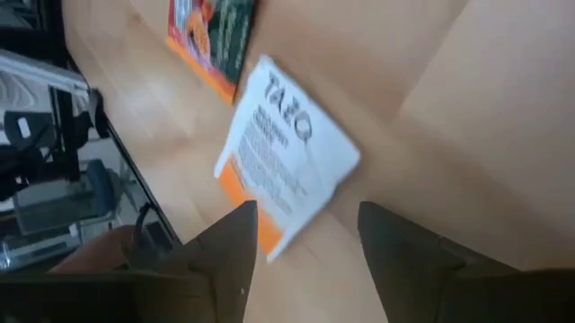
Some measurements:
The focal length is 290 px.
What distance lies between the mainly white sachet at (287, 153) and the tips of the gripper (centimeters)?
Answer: 3.0 centimeters.
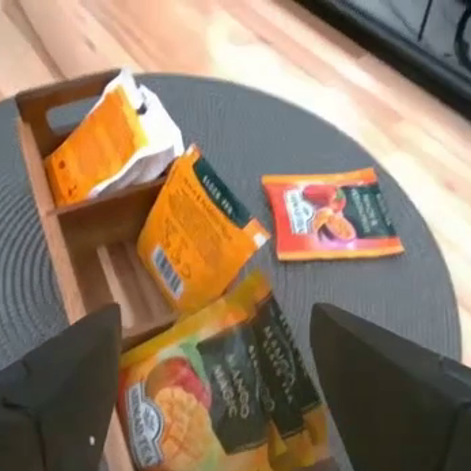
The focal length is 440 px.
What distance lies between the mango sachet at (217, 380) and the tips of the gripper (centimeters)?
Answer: 5.9 centimeters.
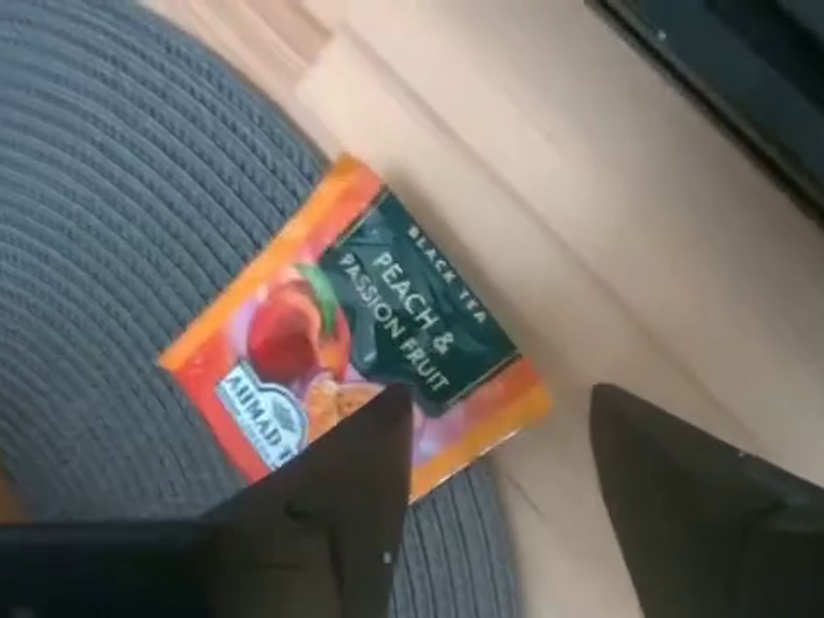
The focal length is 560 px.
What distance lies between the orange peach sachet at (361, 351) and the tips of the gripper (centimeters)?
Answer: 3.5 centimeters.
